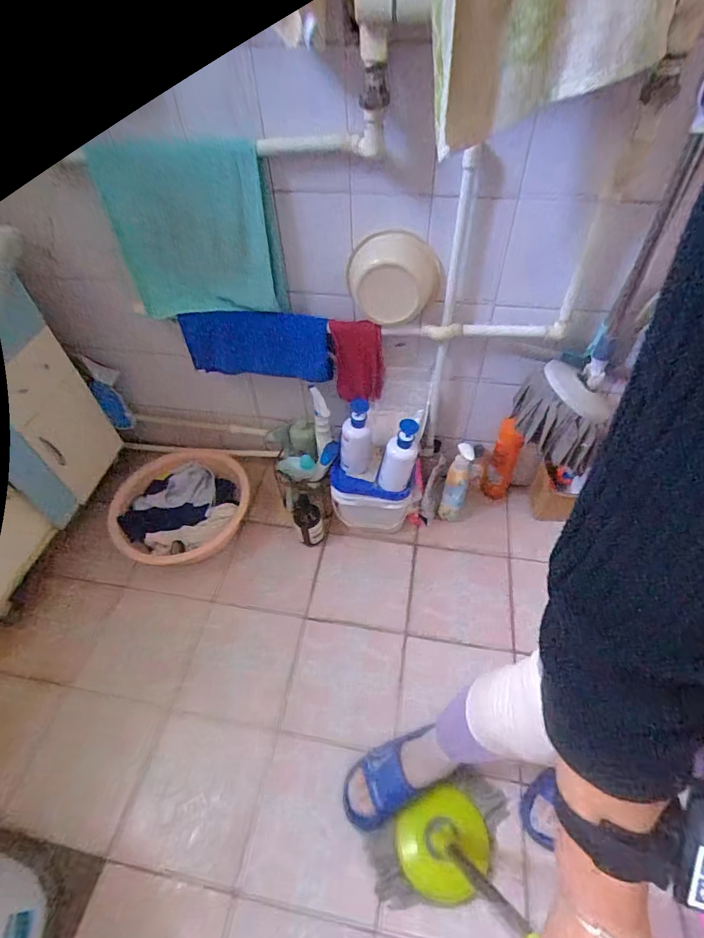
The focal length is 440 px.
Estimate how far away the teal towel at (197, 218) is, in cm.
91.4
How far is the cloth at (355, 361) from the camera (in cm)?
108.1
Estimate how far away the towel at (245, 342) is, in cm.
109.0
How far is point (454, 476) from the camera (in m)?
1.131
